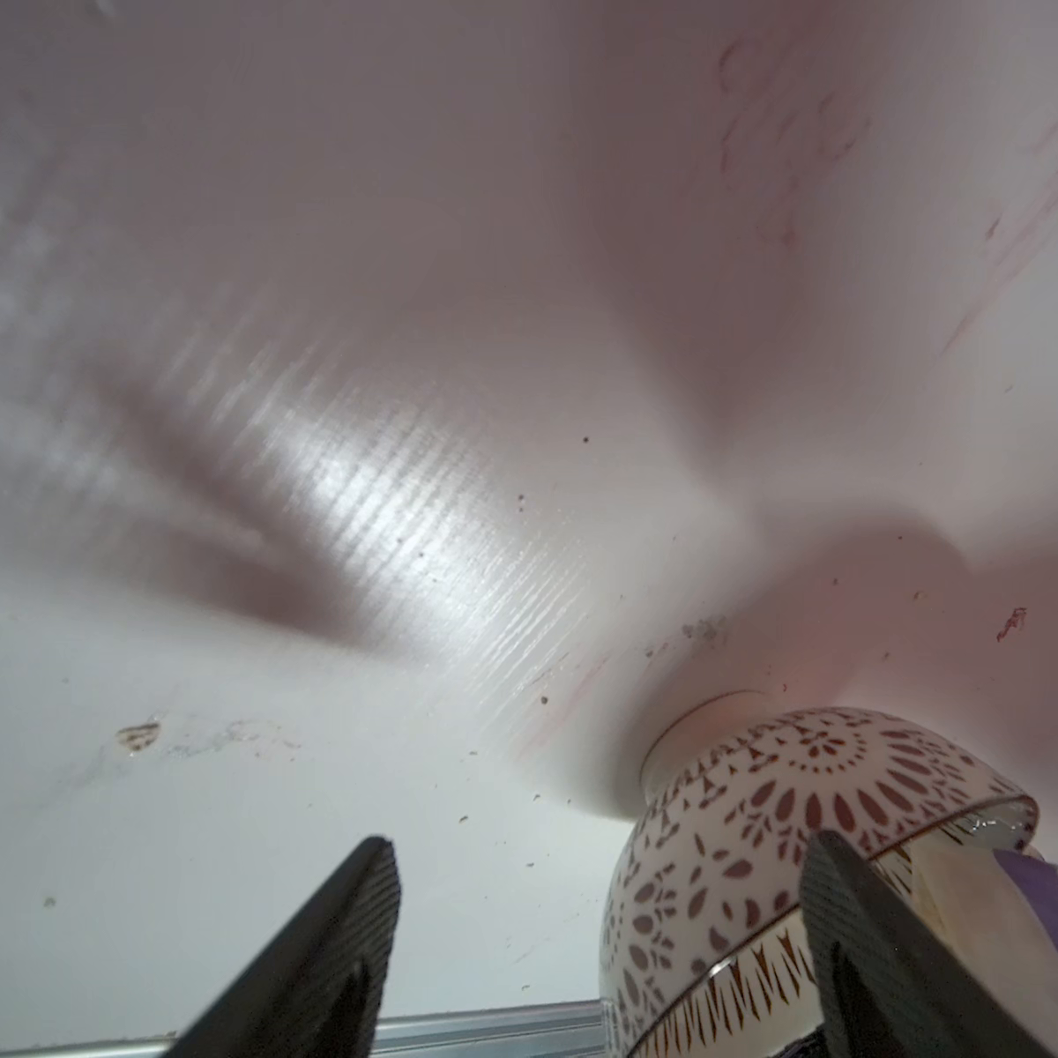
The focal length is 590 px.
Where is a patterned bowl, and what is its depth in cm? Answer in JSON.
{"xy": [674, 986], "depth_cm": 10.8}
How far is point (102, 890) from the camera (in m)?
0.121
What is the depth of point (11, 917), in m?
0.116
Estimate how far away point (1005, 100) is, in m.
0.101
